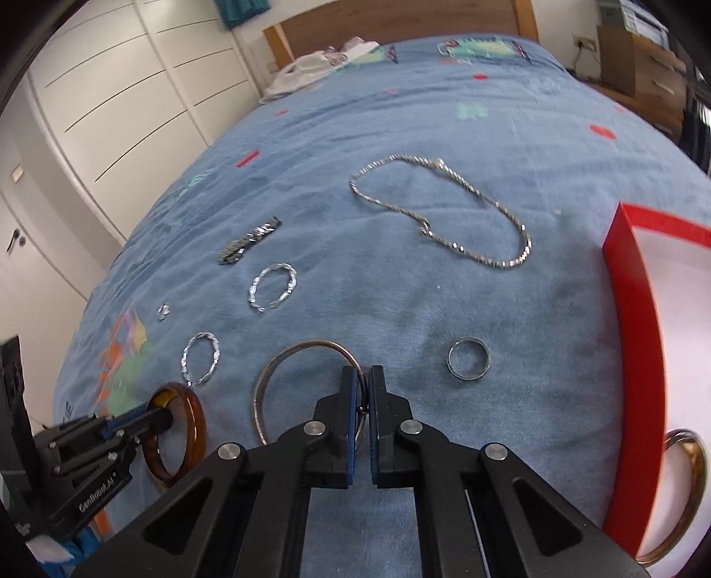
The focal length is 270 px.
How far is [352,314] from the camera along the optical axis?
0.493ft

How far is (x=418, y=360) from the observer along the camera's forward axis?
0.407 feet

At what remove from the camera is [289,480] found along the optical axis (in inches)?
2.10

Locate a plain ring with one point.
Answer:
[451,360]

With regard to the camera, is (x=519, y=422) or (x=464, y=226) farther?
(x=464, y=226)

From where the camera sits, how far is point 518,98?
308 millimetres

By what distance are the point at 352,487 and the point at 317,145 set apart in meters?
0.357

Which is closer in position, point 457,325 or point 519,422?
point 519,422

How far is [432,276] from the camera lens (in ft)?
0.479

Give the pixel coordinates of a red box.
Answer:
(622, 311)

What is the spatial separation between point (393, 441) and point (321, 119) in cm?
49.8

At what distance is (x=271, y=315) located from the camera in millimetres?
171

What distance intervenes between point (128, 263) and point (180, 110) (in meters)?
1.154

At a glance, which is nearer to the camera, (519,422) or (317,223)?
(519,422)

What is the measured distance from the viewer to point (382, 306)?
0.481 ft

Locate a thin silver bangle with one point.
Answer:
[264, 382]

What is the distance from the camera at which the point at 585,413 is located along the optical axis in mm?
81

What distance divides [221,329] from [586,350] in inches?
8.81

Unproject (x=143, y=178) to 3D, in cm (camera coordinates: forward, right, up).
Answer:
(82.0, -95.2, 54.4)

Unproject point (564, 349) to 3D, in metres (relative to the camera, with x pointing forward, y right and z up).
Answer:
(0.099, 0.093, -0.021)

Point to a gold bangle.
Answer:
(698,480)

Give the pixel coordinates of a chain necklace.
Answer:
(489, 200)
